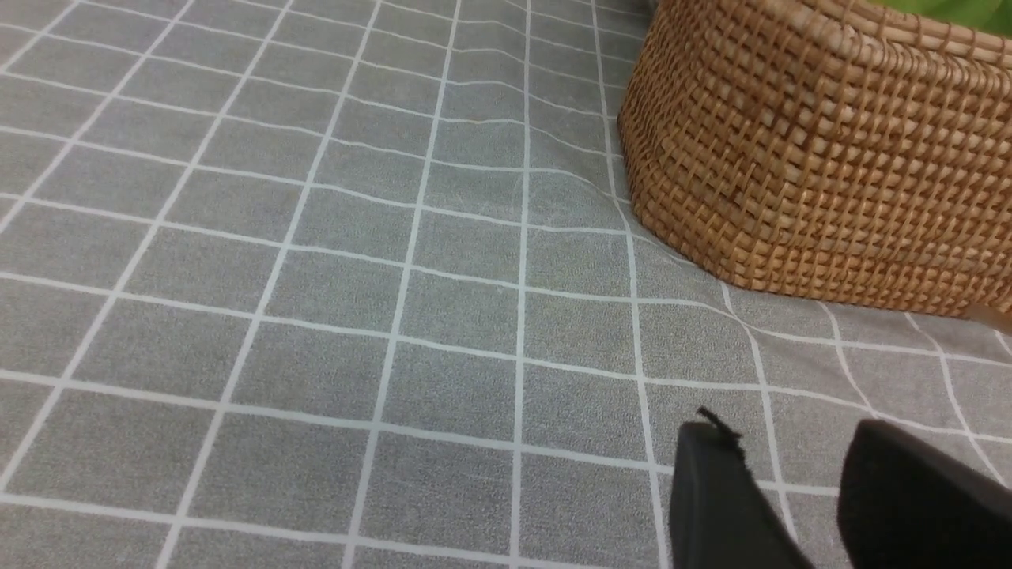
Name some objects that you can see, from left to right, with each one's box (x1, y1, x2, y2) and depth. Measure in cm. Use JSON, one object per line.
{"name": "gray checkered tablecloth", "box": [0, 0, 1012, 569], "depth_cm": 27.5}
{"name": "brown wicker basket", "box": [619, 0, 1012, 315], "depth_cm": 27.9}

